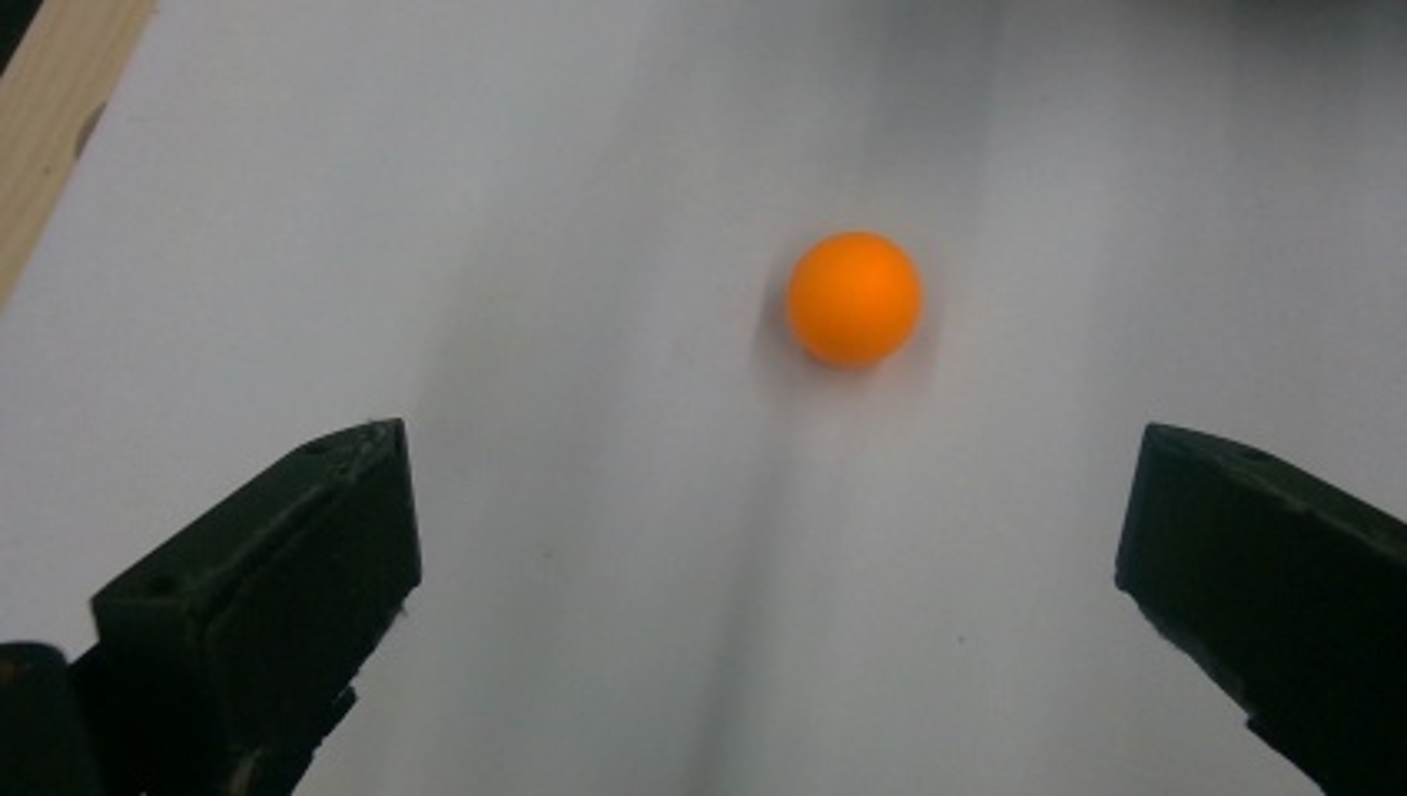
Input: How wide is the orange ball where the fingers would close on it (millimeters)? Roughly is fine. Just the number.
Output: 39
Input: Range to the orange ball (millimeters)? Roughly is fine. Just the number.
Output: 205
